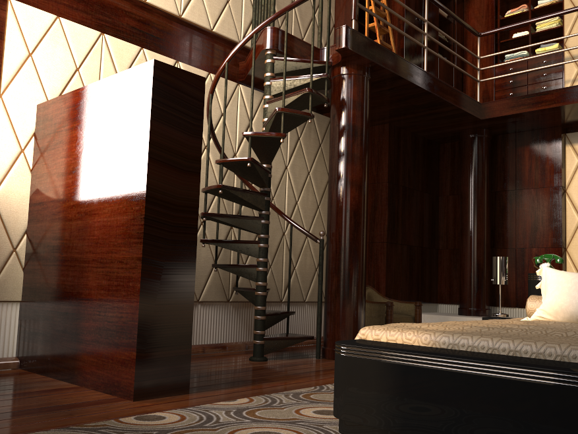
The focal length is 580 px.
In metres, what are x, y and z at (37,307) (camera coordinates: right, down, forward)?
(-1.40, 0.50, 3.28)

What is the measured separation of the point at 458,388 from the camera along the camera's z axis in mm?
1760

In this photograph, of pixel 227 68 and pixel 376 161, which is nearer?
pixel 227 68

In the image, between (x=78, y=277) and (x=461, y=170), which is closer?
(x=78, y=277)

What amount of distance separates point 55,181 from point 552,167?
4698 mm

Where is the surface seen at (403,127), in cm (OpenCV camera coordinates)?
(120, -93, 611)

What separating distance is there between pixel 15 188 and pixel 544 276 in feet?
9.95

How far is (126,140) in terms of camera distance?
2.83 m

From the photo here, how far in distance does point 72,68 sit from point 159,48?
799 millimetres

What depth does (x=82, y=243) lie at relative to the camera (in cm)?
301

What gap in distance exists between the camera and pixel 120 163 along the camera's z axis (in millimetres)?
2839

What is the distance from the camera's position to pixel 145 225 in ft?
8.71

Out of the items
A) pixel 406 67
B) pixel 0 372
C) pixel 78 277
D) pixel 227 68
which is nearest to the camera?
pixel 78 277

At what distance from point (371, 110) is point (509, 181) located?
1.75m

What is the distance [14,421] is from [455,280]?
5.12 m

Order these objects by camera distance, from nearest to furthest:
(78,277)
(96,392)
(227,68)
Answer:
1. (96,392)
2. (78,277)
3. (227,68)

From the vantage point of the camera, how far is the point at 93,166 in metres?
3.02

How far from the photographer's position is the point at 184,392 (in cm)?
276

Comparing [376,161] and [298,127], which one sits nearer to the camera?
[298,127]

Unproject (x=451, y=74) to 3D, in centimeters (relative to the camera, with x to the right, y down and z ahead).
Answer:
(183, -160, 660)

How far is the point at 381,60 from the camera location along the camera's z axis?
4455mm

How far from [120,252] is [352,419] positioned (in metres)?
1.36

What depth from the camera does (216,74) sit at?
400cm
